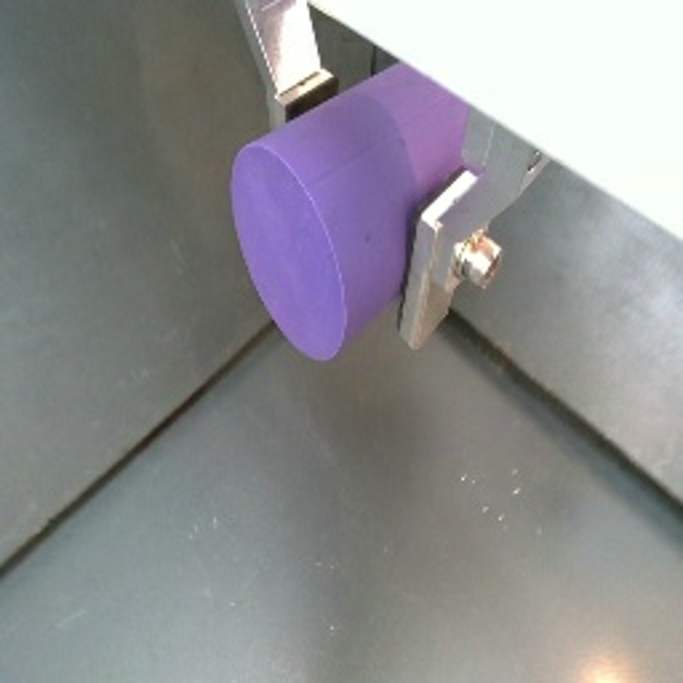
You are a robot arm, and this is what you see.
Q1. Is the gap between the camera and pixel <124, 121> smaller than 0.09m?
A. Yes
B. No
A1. B

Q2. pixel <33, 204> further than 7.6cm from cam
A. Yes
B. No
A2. A

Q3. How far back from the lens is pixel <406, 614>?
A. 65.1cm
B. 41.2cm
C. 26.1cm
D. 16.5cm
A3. D

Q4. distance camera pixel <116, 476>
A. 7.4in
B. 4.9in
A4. A

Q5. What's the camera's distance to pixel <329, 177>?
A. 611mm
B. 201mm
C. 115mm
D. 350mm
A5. C

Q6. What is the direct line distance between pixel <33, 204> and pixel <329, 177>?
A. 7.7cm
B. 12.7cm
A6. B

